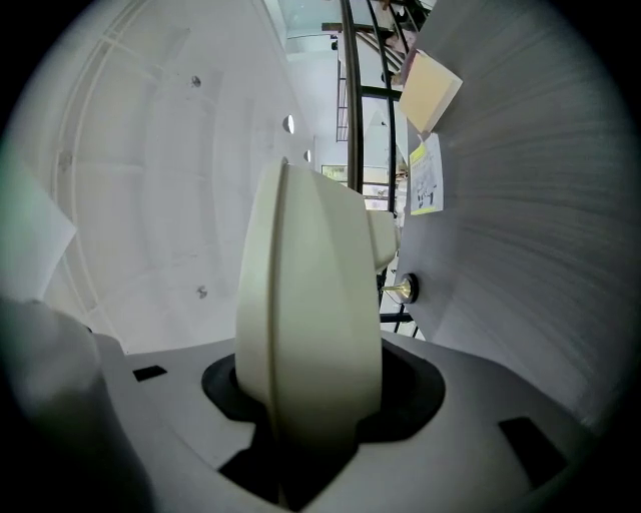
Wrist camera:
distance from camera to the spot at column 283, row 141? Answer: ~5.18m
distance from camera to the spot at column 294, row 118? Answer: ~4.63m
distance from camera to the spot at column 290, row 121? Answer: ~3.38m
